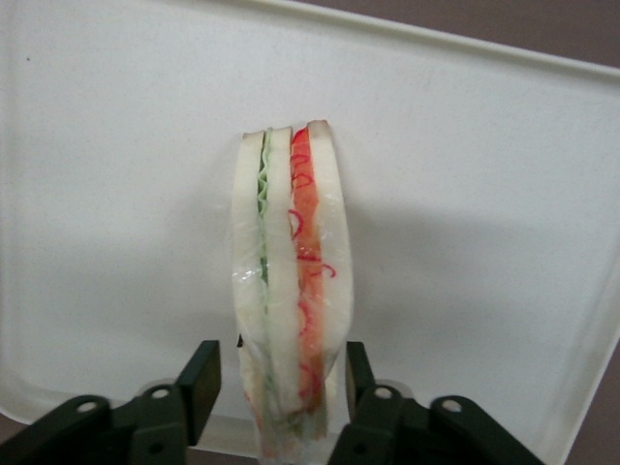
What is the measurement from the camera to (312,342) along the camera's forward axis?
141mm

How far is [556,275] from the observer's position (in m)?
0.223

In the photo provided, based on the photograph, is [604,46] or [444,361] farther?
[444,361]

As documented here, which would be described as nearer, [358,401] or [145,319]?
[358,401]

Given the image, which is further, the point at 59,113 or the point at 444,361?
the point at 444,361

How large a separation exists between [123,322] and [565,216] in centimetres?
27.0

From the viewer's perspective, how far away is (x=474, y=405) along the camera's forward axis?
10.5 centimetres

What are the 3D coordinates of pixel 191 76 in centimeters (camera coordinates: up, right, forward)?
(8.4, -6.3, 19.5)

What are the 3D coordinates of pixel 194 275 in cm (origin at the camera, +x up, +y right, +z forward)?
(-2.3, -7.0, 22.3)

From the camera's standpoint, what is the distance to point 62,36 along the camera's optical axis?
19.0cm

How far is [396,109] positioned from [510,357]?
170 mm

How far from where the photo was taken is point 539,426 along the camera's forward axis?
9.89 inches

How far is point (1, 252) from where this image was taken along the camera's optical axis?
8.57 inches

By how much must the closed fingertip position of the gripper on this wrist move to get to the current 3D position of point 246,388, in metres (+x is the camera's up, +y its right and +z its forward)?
(-0.010, -0.015, -0.010)

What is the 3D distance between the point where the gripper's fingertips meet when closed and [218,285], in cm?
7.9

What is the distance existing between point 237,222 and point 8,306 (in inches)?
6.69

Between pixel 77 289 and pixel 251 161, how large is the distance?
0.137m

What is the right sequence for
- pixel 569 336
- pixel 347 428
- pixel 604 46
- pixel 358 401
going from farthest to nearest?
pixel 569 336
pixel 604 46
pixel 358 401
pixel 347 428

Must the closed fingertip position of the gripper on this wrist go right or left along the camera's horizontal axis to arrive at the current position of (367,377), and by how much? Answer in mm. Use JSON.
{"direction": "right", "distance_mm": 31}

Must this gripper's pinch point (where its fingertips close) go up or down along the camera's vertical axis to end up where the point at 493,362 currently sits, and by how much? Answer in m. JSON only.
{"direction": "down", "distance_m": 0.027}

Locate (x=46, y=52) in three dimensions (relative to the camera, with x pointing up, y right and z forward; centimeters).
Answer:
(9.5, -13.6, 19.1)

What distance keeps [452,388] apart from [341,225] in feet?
0.500

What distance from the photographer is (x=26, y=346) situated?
0.235 meters

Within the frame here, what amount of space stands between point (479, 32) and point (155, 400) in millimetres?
216

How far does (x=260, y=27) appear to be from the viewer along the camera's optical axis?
189 millimetres

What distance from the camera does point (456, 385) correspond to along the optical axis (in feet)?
0.795

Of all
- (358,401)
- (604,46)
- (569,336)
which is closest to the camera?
(358,401)
